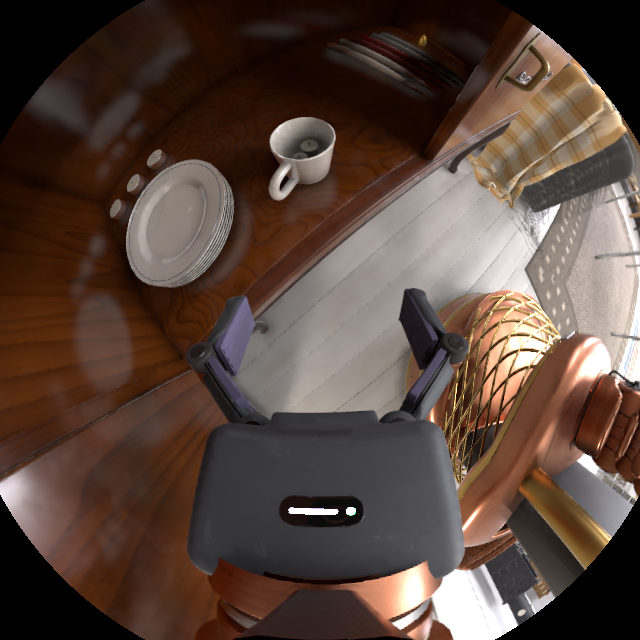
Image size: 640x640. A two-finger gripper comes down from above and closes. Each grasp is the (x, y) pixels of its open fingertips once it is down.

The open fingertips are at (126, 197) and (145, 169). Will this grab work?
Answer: Yes

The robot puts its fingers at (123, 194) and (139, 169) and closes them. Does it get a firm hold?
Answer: No

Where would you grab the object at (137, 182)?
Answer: [[129, 199], [145, 172]]

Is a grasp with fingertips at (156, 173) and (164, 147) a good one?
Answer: Yes

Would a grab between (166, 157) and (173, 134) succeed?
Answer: No

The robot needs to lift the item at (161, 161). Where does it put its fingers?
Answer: [[148, 173], [168, 148]]

